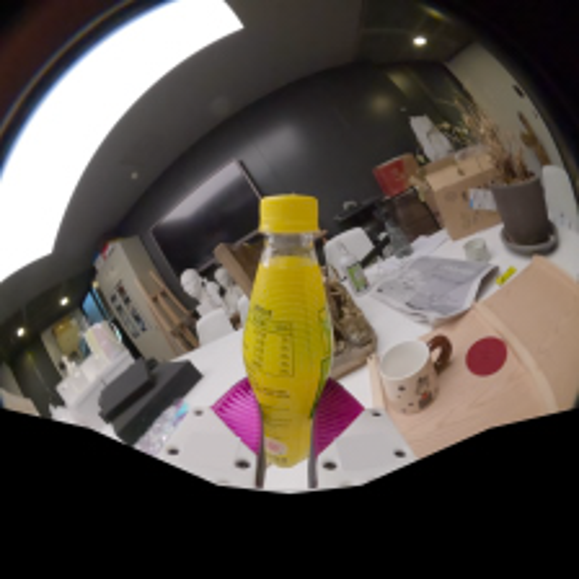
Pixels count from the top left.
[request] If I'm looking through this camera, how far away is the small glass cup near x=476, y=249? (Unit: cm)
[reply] ~46.6 cm
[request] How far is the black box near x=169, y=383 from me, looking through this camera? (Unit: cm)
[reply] ~76.8 cm
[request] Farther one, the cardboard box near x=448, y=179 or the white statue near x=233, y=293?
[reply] The white statue
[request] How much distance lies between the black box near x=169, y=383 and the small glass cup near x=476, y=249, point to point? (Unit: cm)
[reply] ~117.9 cm
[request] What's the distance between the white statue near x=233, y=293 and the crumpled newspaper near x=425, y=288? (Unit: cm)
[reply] ~216.3 cm
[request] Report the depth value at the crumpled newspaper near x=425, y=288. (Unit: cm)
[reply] ~56.8 cm
